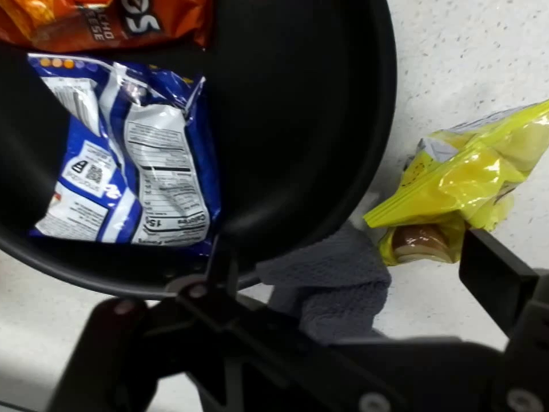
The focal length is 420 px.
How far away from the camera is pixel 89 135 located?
267 mm

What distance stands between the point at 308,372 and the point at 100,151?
0.755ft

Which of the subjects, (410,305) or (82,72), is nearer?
(82,72)

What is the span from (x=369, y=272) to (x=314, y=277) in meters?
0.047

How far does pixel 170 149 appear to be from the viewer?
265mm

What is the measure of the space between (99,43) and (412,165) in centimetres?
19.7

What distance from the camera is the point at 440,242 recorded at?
0.277m

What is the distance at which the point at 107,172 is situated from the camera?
26.6 centimetres

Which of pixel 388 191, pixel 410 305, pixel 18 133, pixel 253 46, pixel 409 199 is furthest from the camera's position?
pixel 410 305

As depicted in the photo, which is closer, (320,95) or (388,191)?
(320,95)

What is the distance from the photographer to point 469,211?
0.222m

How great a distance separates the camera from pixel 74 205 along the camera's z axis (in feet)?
0.889

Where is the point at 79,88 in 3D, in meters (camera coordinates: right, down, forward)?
(-0.112, -0.067, 0.237)

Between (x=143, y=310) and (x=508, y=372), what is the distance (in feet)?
0.264

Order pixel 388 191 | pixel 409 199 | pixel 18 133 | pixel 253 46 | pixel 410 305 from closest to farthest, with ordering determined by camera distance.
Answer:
pixel 409 199 → pixel 253 46 → pixel 18 133 → pixel 388 191 → pixel 410 305

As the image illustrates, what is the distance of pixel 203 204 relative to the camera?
289mm

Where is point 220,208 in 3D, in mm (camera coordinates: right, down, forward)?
(-39, 1, 299)

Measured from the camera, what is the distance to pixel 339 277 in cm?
27.5

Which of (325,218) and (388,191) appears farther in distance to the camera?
(388,191)

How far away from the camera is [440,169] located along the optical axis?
0.228 m

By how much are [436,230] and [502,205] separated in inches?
1.93

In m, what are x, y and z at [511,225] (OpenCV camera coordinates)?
(0.200, 0.016, 0.354)

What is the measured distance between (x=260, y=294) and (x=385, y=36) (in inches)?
9.85
